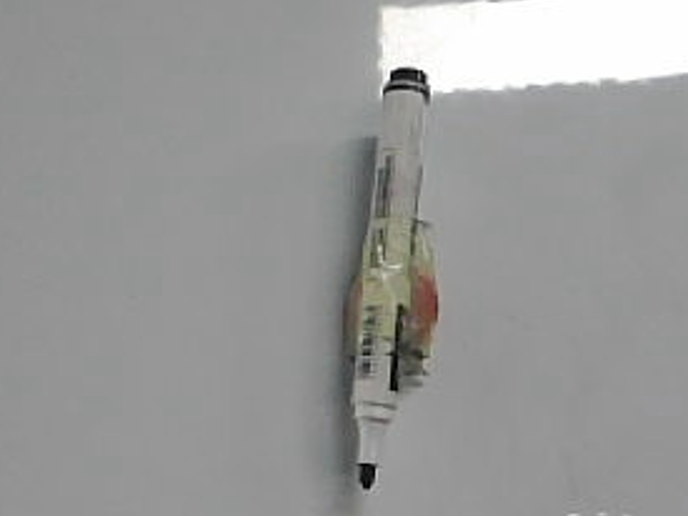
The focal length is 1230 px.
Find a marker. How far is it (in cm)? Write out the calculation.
Location: (391, 331)
Edges: (391, 420), (399, 69)
Size in pixels = √((399 − 391)² + (420 − 69)²) = 351 px
Actual size ≈ 11.3 cm
Distance = focal length × actual size / size in pixels = 1230 × 11.3 / 351 = 39.6 cm
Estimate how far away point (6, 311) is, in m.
0.407
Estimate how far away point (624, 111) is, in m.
0.428
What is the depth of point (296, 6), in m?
0.433
